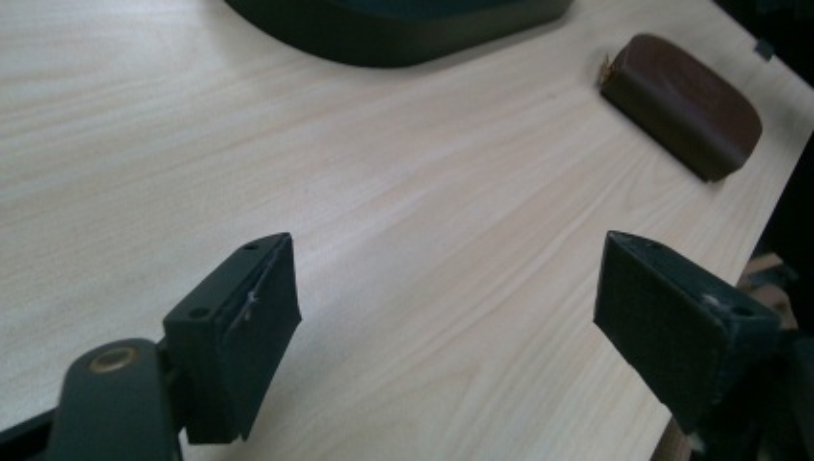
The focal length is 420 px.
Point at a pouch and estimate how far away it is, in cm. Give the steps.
Location: (684, 106)
Endpoints: (620, 52), (747, 158)
Span in the image = √((747 − 620)² + (158 − 52)²) = 165 px
Actual span ≈ 10.2 cm
Distance = focal length × actual span ÷ span in the image = 420 × 10.2 ÷ 165 = 26.0 cm
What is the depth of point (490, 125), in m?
0.22
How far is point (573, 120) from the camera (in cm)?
25.4
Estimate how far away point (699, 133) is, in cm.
25.8
